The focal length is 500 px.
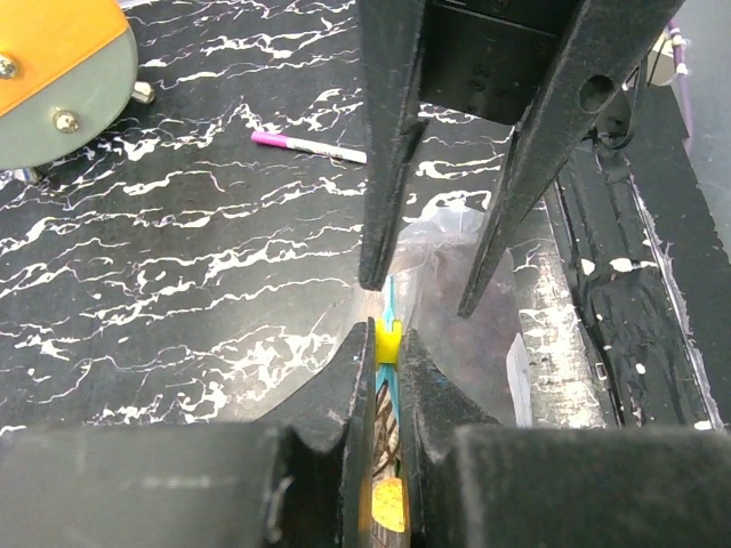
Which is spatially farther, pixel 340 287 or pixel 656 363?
pixel 340 287

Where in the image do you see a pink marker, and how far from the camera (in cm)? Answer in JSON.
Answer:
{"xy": [308, 144], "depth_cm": 51.7}

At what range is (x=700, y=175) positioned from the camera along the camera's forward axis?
1.401ft

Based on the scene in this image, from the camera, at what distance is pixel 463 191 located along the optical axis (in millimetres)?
468

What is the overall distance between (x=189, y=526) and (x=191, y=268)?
490mm

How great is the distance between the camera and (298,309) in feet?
1.492

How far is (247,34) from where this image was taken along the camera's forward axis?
60.2 cm

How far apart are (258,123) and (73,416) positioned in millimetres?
340

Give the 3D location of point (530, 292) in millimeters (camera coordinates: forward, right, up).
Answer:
(419, 143, -16)

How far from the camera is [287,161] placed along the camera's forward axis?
0.519 metres

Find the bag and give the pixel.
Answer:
[446, 263]

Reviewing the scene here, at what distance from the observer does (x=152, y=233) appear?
518 mm

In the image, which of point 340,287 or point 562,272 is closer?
point 562,272

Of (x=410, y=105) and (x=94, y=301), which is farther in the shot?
(x=94, y=301)

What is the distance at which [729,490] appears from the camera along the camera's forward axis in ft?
0.095

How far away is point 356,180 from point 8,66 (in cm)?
32.1

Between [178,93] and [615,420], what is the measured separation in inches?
22.31

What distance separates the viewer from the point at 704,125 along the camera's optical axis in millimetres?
445

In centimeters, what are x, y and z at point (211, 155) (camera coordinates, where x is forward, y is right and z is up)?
(54.2, -16.4, 12.7)
